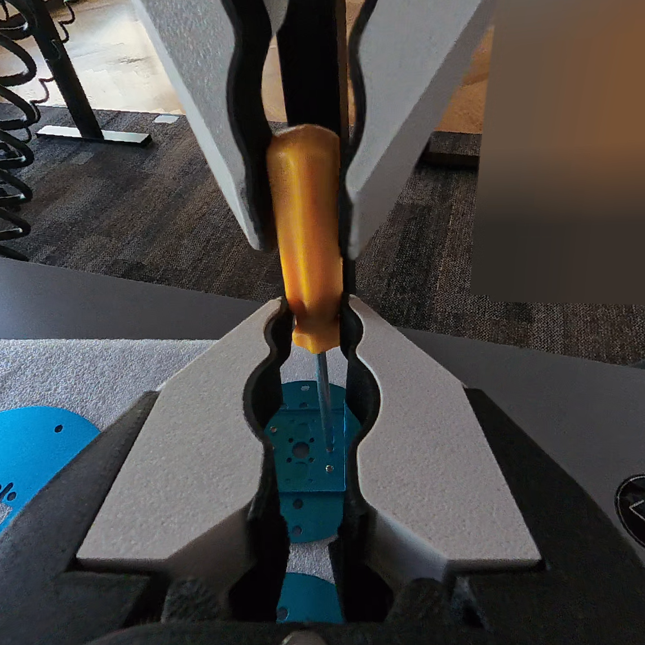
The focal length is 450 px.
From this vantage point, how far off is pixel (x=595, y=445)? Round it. 0.21 m
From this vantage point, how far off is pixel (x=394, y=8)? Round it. 0.08 m
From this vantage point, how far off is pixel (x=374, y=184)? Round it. 0.10 m
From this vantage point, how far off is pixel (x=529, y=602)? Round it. 0.06 m
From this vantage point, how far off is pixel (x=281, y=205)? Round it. 0.11 m
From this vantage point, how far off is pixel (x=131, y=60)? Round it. 2.72 m
